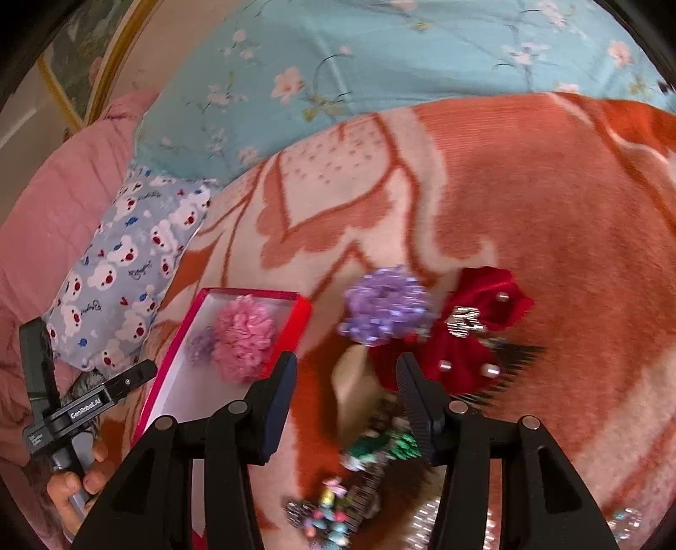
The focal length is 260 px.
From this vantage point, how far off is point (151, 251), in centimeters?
44.2 centimeters

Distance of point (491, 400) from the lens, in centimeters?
14.1 centimeters

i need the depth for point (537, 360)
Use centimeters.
13.5 centimeters

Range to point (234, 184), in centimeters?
49.2 centimeters

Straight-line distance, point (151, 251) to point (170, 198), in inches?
5.4 inches

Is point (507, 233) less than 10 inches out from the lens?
yes

